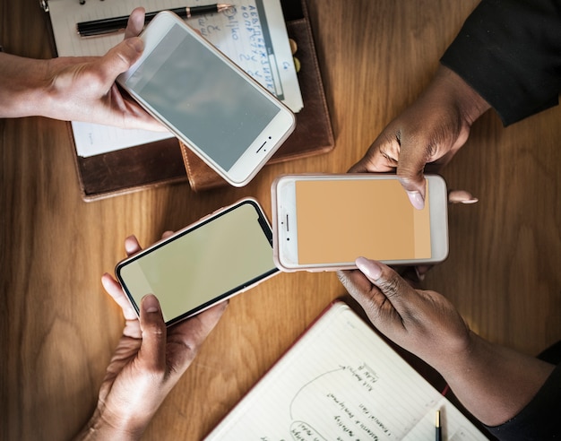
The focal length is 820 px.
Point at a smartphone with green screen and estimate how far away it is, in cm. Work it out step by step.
Position in the image: (202, 263)
Endpoints: (127, 295), (271, 230)
Apparent size = sqrt((271 - 127)^2 + (295 - 230)^2) = 158 px
Real size: about 13.6 cm
Distance = focal length * real size / apparent size = 820 * 13.6 / 158 = 70.6 cm
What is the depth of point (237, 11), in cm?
73.1
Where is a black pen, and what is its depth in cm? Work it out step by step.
Position in the image: (123, 21)
Endpoints: (78, 30), (232, 4)
Apparent size = sqrt((232 - 78)^2 + (30 - 4)^2) = 156 px
Real size: about 13.6 cm
Distance = focal length * real size / apparent size = 820 * 13.6 / 156 = 71.5 cm
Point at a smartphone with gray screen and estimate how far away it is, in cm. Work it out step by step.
Position in the image: (207, 99)
Endpoints: (141, 37), (270, 157)
Apparent size = sqrt((270 - 141)^2 + (157 - 37)^2) = 176 px
Real size: about 14.8 cm
Distance = focal length * real size / apparent size = 820 * 14.8 / 176 = 69.0 cm
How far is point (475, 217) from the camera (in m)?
0.738
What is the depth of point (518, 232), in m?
0.736
